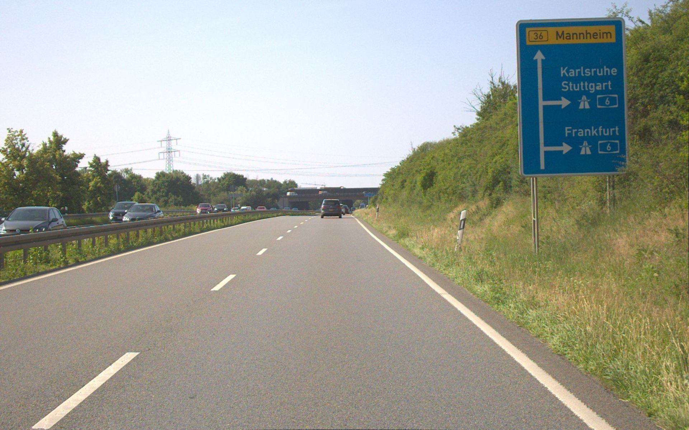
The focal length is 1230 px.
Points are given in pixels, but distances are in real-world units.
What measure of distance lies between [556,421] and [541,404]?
2.11ft

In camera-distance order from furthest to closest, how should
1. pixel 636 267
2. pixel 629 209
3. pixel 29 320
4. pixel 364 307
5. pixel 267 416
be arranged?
pixel 629 209, pixel 636 267, pixel 364 307, pixel 29 320, pixel 267 416

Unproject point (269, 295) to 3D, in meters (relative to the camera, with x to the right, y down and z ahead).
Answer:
(-1.10, 1.28, 18.72)

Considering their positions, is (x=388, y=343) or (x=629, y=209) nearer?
(x=388, y=343)

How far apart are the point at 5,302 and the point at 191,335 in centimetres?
528

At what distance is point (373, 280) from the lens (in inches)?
870

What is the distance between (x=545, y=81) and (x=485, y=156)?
95.5 feet

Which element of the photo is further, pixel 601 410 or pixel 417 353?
pixel 417 353

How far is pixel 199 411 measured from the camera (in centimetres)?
866

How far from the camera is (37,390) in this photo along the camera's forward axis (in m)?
9.47

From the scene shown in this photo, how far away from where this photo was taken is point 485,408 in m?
8.87

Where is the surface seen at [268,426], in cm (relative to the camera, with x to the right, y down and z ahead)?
(-49, 142, 812)

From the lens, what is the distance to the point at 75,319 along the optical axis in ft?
49.1

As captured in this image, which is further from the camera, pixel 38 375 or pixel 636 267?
pixel 636 267

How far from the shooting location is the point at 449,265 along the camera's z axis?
24.3 metres

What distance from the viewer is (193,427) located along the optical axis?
8051 millimetres

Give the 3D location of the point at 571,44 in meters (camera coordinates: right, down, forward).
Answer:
(5.30, -3.82, 28.36)

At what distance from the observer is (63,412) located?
27.9 ft

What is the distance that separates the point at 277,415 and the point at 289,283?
12773 millimetres

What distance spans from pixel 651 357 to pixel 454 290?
872 cm

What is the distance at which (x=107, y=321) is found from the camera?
14.7 m

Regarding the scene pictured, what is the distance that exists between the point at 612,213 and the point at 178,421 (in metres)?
21.1

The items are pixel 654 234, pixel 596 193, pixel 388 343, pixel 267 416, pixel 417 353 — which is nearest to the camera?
pixel 267 416
